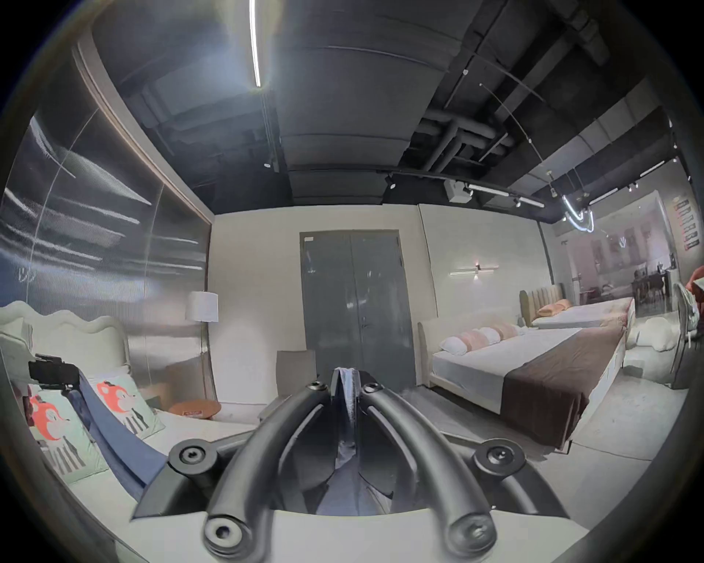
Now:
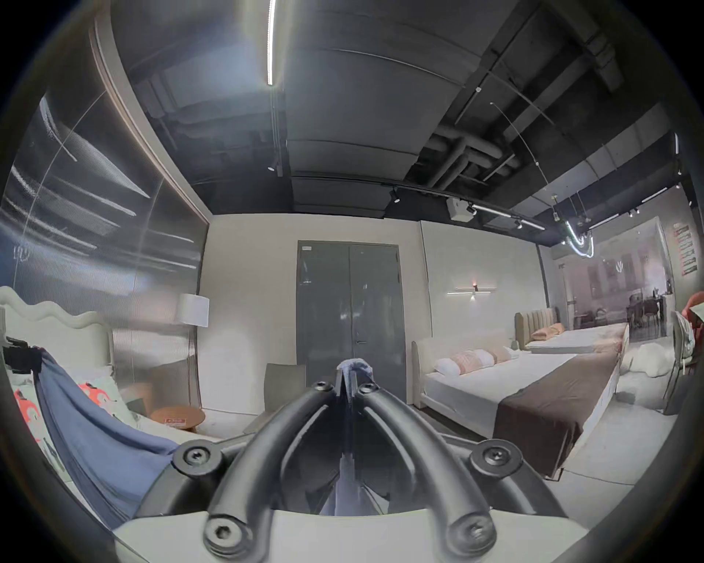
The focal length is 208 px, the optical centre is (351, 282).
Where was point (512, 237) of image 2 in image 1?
[512, 215]
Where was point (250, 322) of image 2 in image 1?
[259, 315]
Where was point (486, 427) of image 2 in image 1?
[493, 401]
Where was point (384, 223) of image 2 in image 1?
[383, 208]
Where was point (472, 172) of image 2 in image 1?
[467, 154]
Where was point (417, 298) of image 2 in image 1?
[420, 280]
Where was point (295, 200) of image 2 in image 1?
[293, 194]
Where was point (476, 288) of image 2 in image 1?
[479, 268]
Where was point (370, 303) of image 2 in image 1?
[374, 288]
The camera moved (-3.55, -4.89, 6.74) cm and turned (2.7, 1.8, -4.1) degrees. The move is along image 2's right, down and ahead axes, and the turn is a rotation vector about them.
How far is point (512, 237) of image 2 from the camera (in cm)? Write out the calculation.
In image 1: (512, 215)
Lens distortion: too large to triangulate
Estimated depth: about 367.9 cm
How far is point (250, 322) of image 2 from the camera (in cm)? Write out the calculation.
In image 1: (259, 315)
Lens distortion: too large to triangulate
Estimated depth: about 240.5 cm
